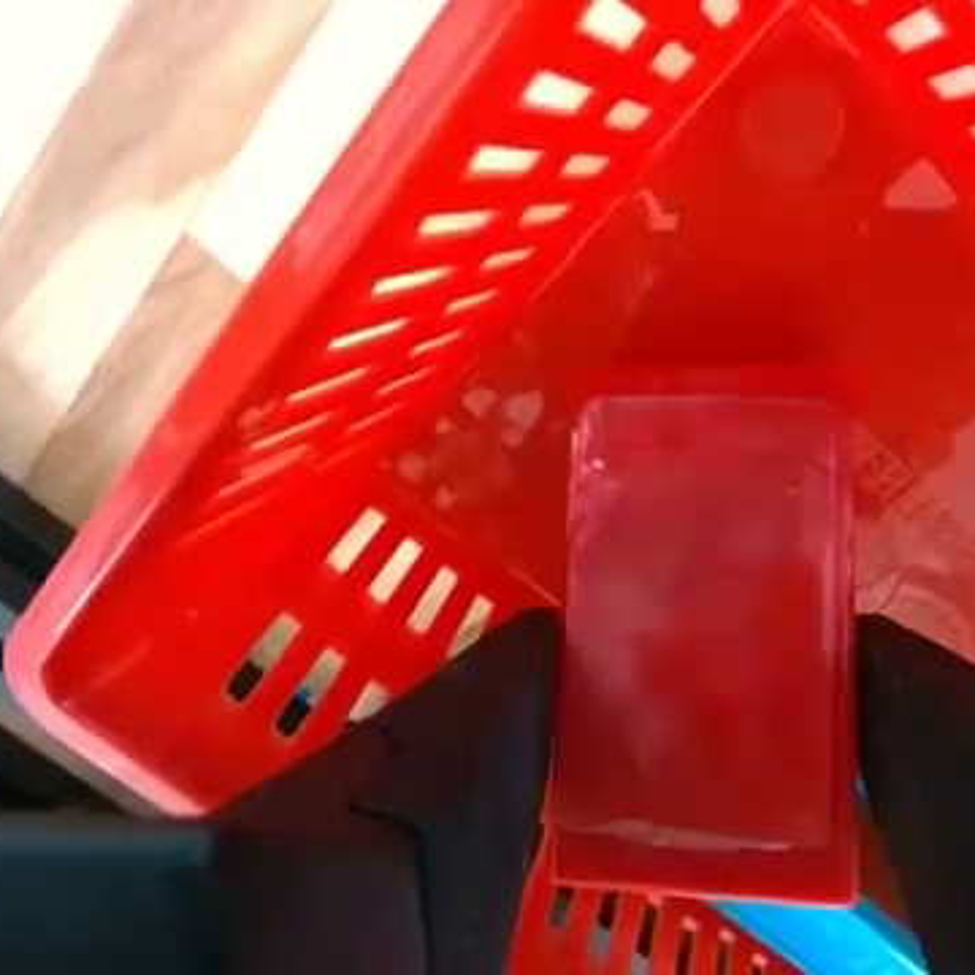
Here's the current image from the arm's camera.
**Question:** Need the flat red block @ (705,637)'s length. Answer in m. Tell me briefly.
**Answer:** The length of the flat red block @ (705,637) is about 0.055 m.

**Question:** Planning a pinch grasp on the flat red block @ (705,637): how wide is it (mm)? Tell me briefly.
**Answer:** Width-wise, the flat red block @ (705,637) comes in at 32 mm.

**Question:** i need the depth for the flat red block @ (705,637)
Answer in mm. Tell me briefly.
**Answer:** From the viewpoint of this photo, the flat red block @ (705,637) is 96 mm away.

